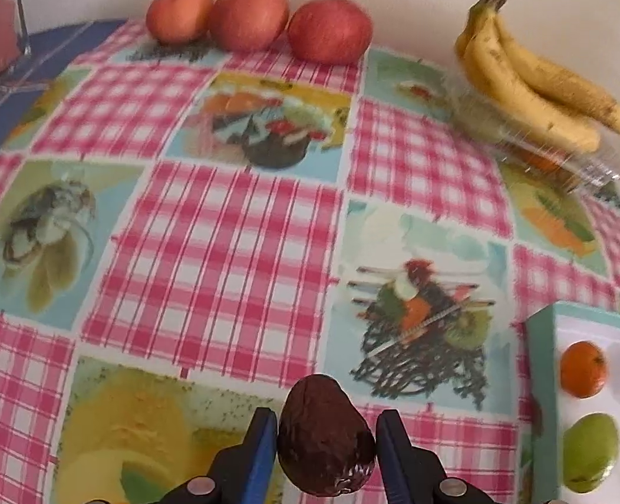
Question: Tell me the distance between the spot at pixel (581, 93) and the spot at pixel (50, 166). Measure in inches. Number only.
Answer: 17.5

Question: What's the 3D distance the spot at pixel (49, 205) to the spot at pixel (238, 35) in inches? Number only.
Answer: 8.7

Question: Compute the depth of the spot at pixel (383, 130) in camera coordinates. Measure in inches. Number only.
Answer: 10.6

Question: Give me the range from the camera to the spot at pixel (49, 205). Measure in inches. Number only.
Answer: 7.7

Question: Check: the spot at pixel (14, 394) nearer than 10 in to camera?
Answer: Yep

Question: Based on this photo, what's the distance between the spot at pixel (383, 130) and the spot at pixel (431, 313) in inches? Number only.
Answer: 5.9

